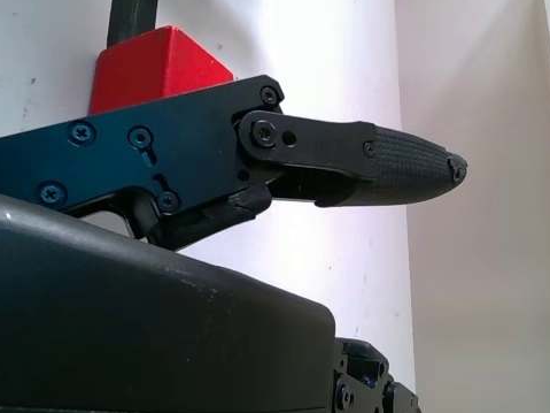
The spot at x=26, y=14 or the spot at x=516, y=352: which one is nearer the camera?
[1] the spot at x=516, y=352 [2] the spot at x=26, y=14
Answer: [2]
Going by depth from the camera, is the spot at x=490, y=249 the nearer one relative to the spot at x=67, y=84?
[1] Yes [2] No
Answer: [2]
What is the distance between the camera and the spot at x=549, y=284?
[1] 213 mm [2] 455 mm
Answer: [2]
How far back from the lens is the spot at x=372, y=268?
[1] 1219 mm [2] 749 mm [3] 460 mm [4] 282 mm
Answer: [3]
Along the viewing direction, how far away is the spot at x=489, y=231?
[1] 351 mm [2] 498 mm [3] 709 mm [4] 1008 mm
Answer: [2]
